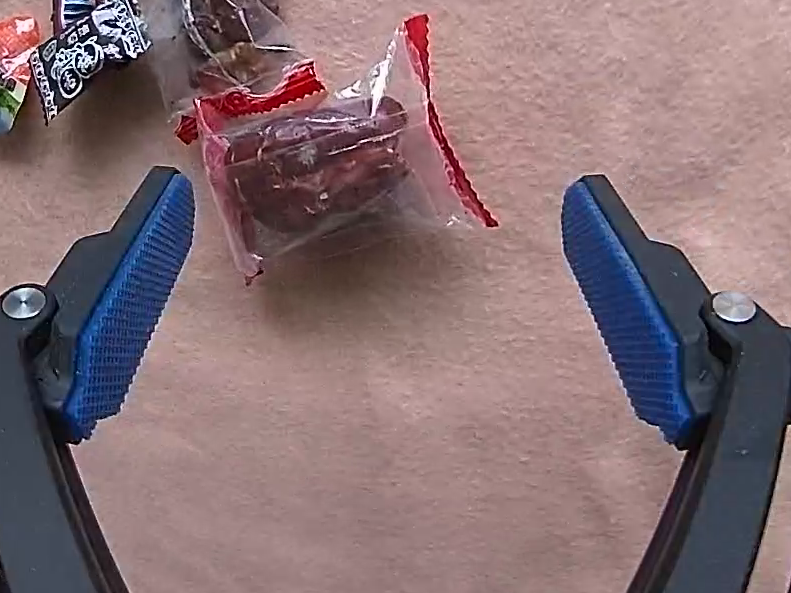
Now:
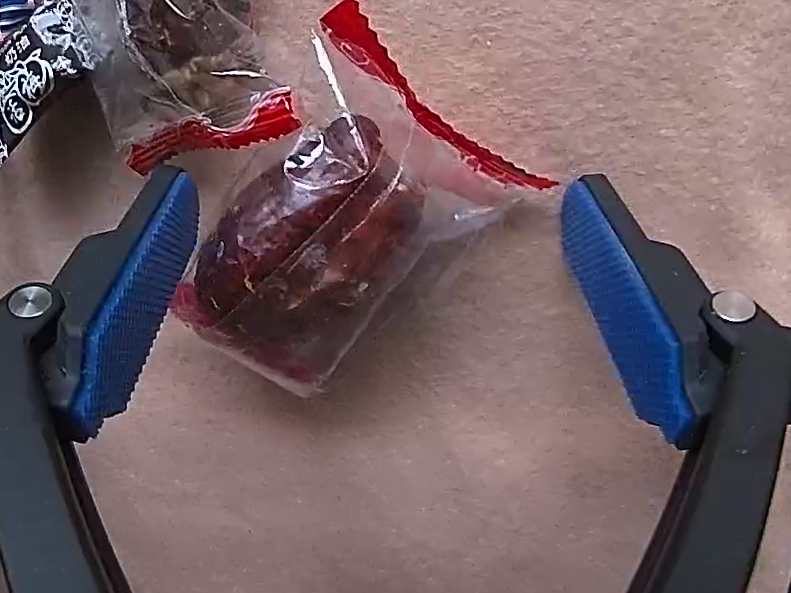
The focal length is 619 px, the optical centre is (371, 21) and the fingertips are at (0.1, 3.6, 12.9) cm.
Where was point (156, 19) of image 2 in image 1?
[211, 11]
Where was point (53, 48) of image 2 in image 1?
[106, 37]
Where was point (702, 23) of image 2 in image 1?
[594, 76]
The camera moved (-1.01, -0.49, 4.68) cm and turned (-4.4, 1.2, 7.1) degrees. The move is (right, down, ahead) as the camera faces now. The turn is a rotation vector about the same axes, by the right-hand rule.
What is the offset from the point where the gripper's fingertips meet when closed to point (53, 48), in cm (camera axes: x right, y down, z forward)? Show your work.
Same point in image 1: (106, 37)
Lens distortion: too large to triangulate
Estimated depth: about 13.8 cm
Right of the camera: about -7.9 cm
Down from the camera: about 0.7 cm
Offset = (right, down, depth) - fingertips = (-7.9, 0.7, 13.8) - (0.1, 3.6, 12.9) = (-8.0, -2.9, 0.9) cm
Between the fingers? no
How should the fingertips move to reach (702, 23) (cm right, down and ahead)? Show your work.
Same point in image 1: (594, 76)
Lens distortion: too large to triangulate
Estimated depth: about 11.2 cm
Right of the camera: about 6.7 cm
Down from the camera: about 0.0 cm
Offset = (right, down, depth) - fingertips = (6.7, 0.0, 11.2) - (0.1, 3.6, 12.9) = (6.6, -3.6, -1.7) cm
Between the fingers? no
